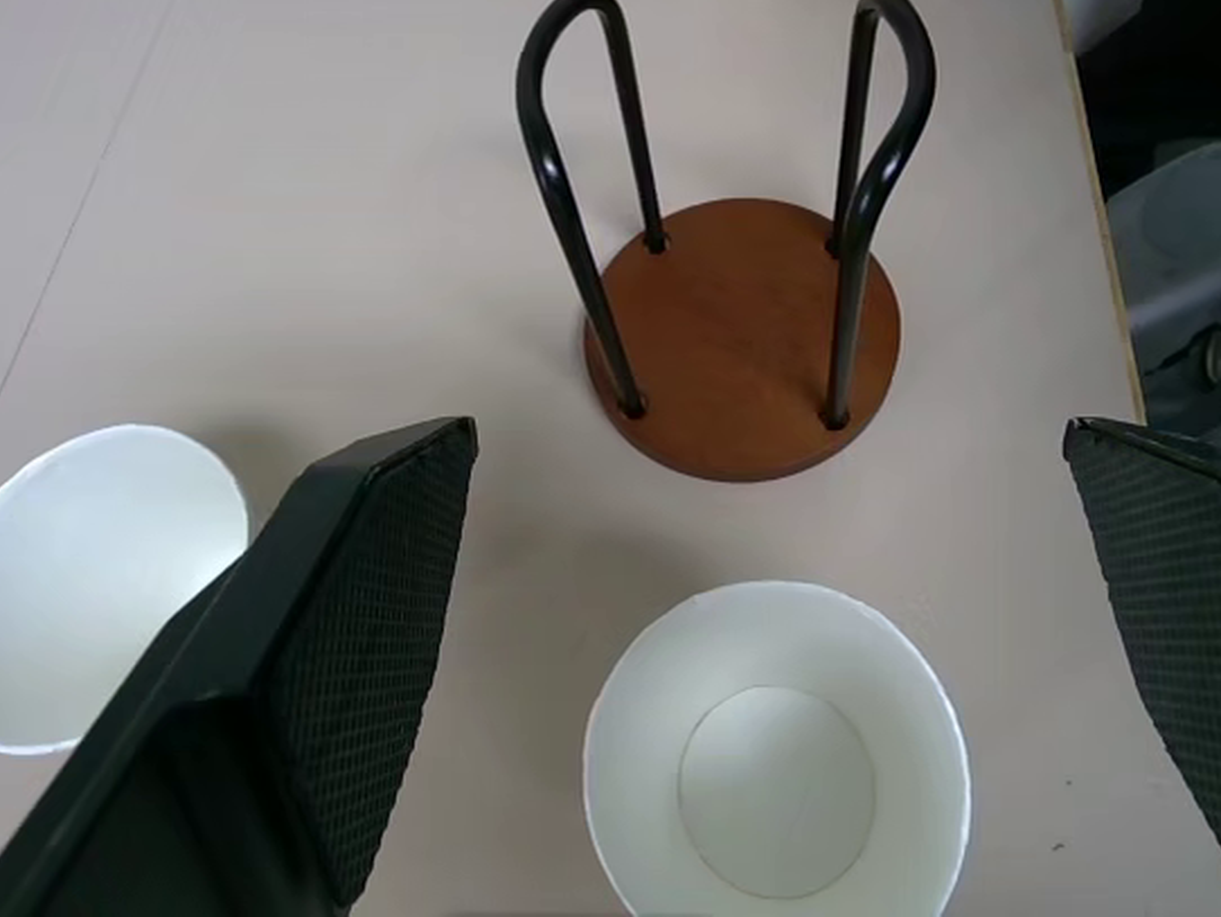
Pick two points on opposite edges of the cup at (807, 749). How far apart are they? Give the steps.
True size ~ 7.2 cm
Edges: (586, 749), (963, 749)
Apparent size = 963 - 586 = 377 px
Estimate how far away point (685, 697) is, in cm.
22.4
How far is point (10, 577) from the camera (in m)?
0.215
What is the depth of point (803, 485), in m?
0.279
